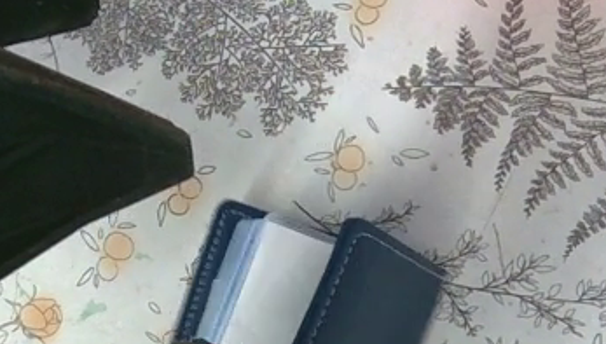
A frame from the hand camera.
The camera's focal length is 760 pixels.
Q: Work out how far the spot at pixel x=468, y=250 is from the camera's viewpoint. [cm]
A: 26.3
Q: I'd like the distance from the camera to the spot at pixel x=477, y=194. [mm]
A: 266
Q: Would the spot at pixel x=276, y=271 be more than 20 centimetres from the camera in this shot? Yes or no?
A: yes
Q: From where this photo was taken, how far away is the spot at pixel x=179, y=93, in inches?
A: 11.6
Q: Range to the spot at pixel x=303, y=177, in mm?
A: 279
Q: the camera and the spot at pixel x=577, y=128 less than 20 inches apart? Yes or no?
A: yes
